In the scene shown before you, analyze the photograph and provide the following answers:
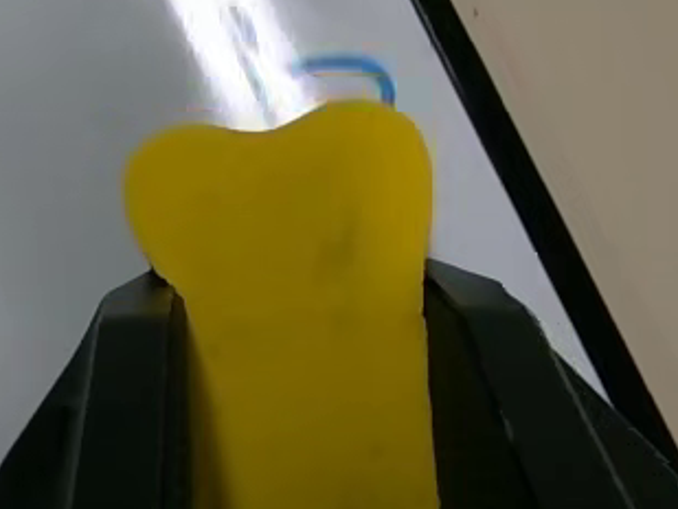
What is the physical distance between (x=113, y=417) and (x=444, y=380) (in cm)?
3.2

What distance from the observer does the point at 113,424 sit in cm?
6.8

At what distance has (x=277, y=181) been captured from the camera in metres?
0.090

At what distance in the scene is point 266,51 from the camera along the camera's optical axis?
0.124 meters

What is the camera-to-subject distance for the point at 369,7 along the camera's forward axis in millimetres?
126

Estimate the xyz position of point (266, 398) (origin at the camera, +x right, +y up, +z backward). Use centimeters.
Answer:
(-0.7, -1.4, -8.6)

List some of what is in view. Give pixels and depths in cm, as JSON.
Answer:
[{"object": "eraser", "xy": [299, 352], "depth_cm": 8.7}]

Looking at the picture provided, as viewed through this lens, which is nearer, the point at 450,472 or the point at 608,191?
the point at 450,472

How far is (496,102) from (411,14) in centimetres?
1.8

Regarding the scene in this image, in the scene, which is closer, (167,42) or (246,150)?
(246,150)

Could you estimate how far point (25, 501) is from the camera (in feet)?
0.208

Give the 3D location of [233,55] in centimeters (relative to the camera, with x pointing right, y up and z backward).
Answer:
(-1.5, 2.9, -12.4)

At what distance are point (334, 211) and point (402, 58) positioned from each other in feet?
0.144

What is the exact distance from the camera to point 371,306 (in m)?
0.088

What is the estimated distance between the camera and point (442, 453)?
0.277 feet

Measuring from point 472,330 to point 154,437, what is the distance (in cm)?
3.1

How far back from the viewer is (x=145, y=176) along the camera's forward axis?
3.54 inches
